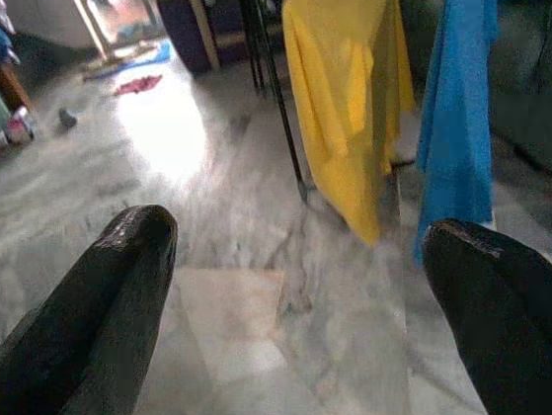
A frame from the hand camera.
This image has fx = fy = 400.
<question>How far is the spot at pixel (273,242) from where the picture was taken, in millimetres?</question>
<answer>That's 1135 millimetres.</answer>
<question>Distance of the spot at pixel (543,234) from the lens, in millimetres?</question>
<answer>It's about 972 millimetres away.</answer>
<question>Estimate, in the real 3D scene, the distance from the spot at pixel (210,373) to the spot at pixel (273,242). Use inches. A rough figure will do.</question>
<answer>Roughly 15 inches.</answer>
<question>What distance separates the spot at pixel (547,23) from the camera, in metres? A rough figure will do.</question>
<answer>The camera is 0.91 metres from the spot at pixel (547,23).</answer>
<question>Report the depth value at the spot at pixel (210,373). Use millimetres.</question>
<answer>Somewhere near 890 millimetres.</answer>
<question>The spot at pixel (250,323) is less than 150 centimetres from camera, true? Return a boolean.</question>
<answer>true</answer>
